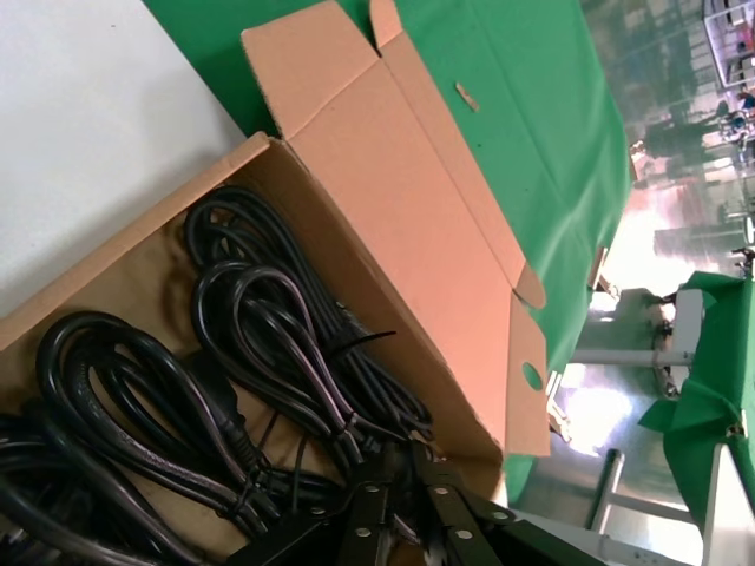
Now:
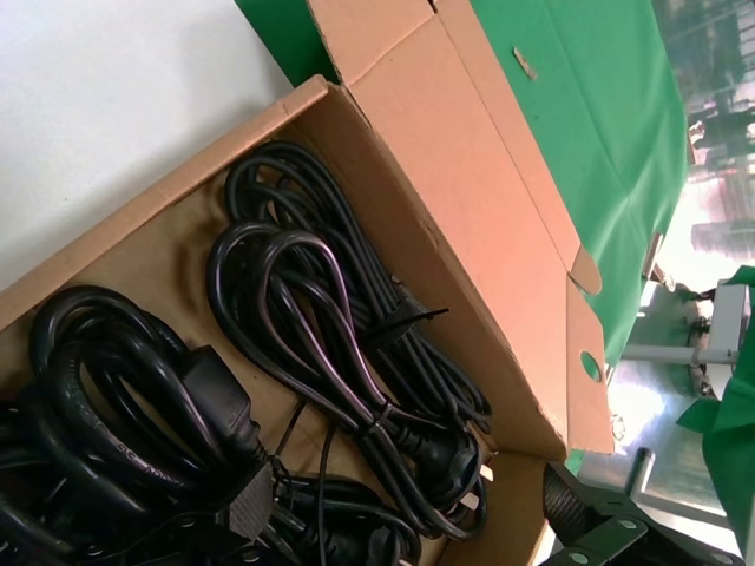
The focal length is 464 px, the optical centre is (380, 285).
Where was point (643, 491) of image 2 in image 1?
[614, 491]
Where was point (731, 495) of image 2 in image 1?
[692, 491]
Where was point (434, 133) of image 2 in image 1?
[374, 172]
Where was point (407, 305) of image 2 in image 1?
[351, 328]
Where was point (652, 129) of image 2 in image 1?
[595, 150]
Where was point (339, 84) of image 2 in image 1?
[280, 138]
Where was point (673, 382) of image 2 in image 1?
[639, 384]
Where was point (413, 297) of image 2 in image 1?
[356, 320]
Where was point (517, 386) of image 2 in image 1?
[454, 397]
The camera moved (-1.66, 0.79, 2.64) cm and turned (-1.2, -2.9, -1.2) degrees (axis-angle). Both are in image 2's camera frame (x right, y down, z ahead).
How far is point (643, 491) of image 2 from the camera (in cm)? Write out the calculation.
In image 1: (614, 491)
Lens distortion: small
Corrected for the turn = (614, 491) rotated by (1.2, 2.9, 1.2) degrees = (637, 490)
Disparity in x = 637 − 643 = -6 px, too small to triangulate
Estimated depth ≈ 232.0 cm
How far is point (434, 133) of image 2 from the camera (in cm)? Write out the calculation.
In image 1: (374, 172)
Lens distortion: small
Corrected for the turn = (374, 172) rotated by (1.2, 2.9, 1.2) degrees = (400, 162)
Disparity in x = 400 − 434 = -34 px
Pixels from centre = 400 − 380 = 20 px
Depth = (focal length × move right − pixels from centre × move ahead) ÷ disparity = (464 × (-1.66) − 20 × 2.64) ÷ (-34) = (-770.24 − 52.8) ÷ (-34) = -823.04 ÷ (-34) = 24.2 cm
